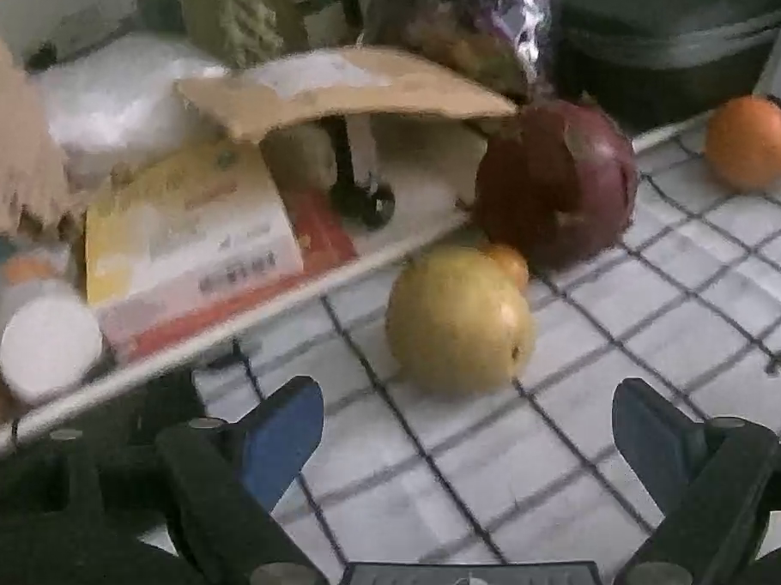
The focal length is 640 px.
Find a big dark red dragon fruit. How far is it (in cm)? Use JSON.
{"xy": [556, 185], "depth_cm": 26.6}
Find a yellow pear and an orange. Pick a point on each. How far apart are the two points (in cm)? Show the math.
Yellow pear: at (459, 321), depth ≈ 22.6 cm
Orange: at (749, 142), depth ≈ 31.5 cm
Gap across the image ≈ 17.3 cm
Depth gap = 31.5 - 22.6 = 8.9 cm
Total distance = √(gap across the image² + depth gap²) = √(17.3² + 8.9²) = 19.5 cm
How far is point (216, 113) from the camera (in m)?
0.272
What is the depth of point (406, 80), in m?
0.324
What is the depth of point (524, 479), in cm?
22.0
